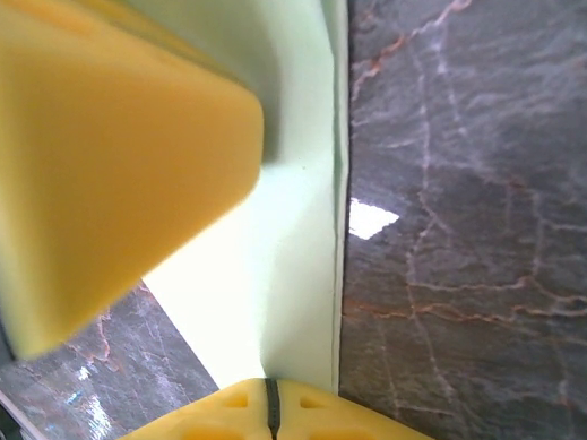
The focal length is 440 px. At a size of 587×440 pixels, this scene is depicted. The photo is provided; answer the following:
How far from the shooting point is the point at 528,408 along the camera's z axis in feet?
0.195

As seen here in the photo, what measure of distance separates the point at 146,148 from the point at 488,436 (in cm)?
6.2

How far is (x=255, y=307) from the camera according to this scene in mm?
85

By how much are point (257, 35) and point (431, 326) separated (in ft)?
0.157

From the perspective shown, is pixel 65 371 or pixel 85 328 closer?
pixel 85 328

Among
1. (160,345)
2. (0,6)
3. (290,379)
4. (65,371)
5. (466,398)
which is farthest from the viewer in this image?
(65,371)

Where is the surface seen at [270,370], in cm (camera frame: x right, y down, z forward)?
(-0.5, 3.1, 9.0)

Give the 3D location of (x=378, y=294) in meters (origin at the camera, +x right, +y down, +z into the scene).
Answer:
(0.013, 0.011, 0.067)

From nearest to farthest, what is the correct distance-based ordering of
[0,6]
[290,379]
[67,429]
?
[0,6], [290,379], [67,429]

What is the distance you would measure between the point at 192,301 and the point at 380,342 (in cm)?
4.5

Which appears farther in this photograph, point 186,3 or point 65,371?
point 65,371

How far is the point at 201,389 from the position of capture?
0.368 ft

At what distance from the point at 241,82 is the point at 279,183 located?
0.053ft

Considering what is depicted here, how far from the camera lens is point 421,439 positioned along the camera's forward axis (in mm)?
65

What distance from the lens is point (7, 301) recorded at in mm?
42

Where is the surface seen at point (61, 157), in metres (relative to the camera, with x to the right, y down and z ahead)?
(-0.021, -0.006, 0.039)

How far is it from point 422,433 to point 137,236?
5.6 centimetres

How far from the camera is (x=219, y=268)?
0.284 feet

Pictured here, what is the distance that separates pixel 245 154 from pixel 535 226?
37 millimetres

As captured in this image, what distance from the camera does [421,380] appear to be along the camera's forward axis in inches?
2.69

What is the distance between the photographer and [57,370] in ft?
0.601

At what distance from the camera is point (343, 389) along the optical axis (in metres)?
0.080

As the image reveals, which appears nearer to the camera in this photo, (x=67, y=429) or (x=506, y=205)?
(x=506, y=205)
